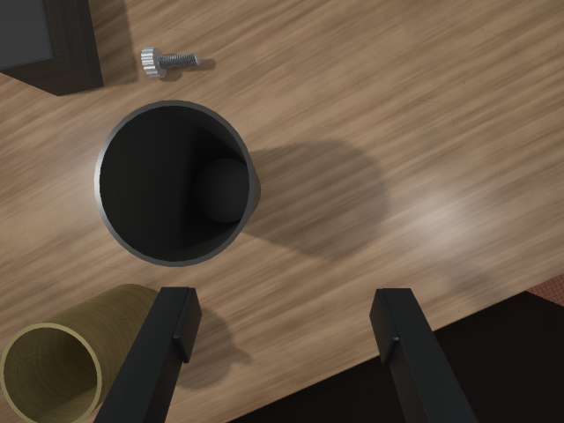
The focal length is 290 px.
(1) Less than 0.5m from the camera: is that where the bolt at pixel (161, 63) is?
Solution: yes
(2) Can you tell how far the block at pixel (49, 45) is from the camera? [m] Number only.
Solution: 0.210
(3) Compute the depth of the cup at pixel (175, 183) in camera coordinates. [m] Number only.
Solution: 0.229
